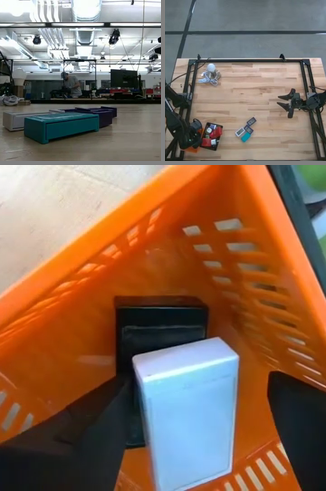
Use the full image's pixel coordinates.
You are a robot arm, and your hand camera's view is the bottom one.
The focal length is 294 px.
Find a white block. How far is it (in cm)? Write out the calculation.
Location: (187, 405)
Endpoints: (144, 423), (235, 407)
Size in the image = sqrt((235 - 144)^2 + (423 - 407)^2) = 92 px
True size: about 3.3 cm
Depth = focal length * true size / size in the image = 294 * 3.3 / 92 = 10.5 cm
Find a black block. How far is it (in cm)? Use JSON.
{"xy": [159, 328], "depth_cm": 10.5}
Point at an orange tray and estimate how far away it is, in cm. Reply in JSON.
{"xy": [65, 354], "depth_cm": 12.2}
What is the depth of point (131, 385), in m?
0.098
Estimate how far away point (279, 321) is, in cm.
9.3
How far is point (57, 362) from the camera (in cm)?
12.2
